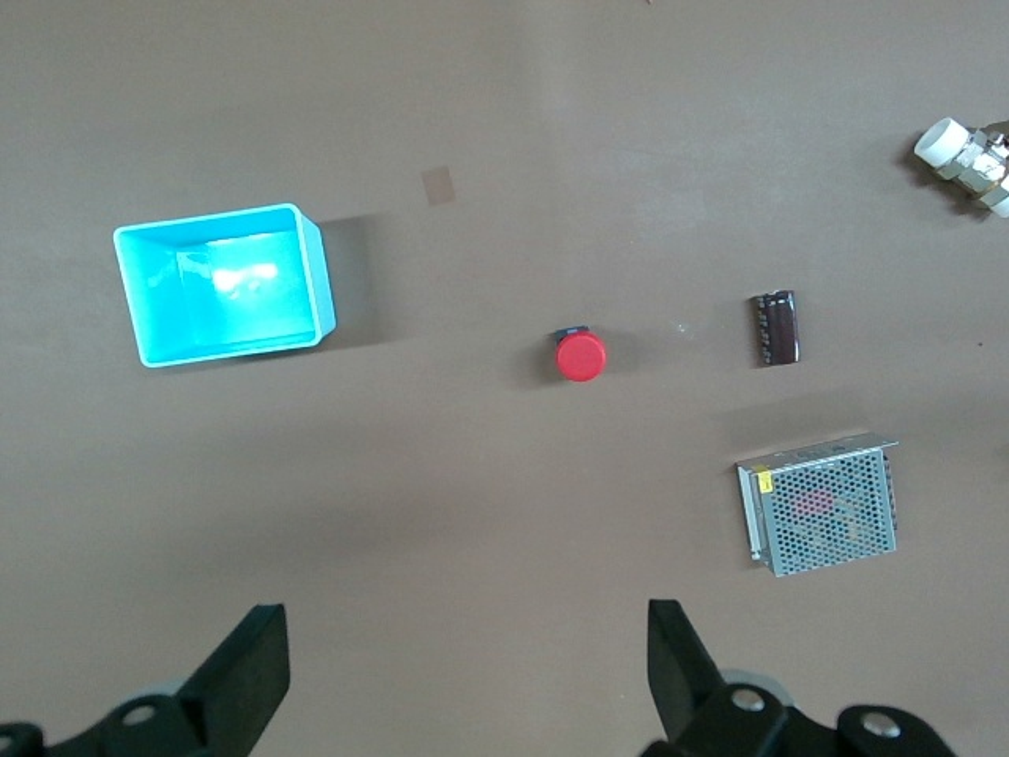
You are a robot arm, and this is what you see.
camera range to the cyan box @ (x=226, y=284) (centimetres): 53.3
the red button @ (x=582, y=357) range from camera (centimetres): 46.9
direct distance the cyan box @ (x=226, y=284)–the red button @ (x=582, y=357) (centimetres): 31.8
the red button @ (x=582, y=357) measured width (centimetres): 3.9
